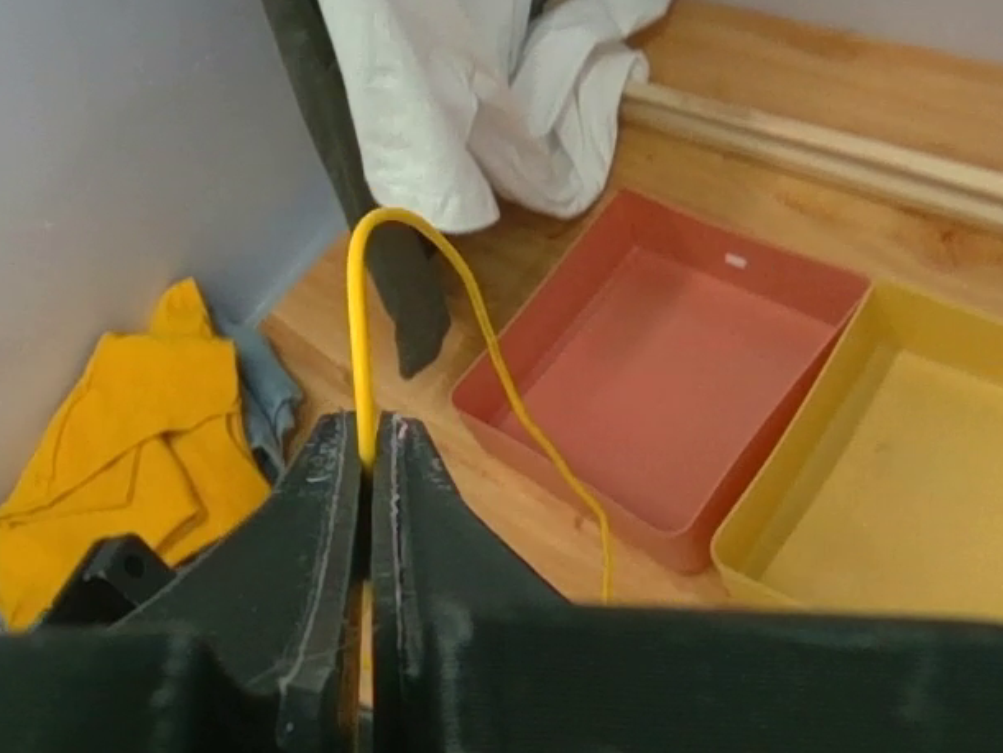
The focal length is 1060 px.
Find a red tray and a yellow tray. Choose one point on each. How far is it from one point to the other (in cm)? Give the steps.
Red tray: pixel (665, 344), depth: about 72.0 cm
Yellow tray: pixel (987, 475), depth: about 58.5 cm
Difference across the image: about 15.8 cm
Depth difference = 72.0 - 58.5 = 13.5 cm
Distance = sqrt(difference across the image^2 + depth difference^2) = sqrt(15.8^2 + 13.5^2) = 20.8 cm
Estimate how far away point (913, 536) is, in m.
0.582
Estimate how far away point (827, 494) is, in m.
0.616
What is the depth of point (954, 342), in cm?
60.7
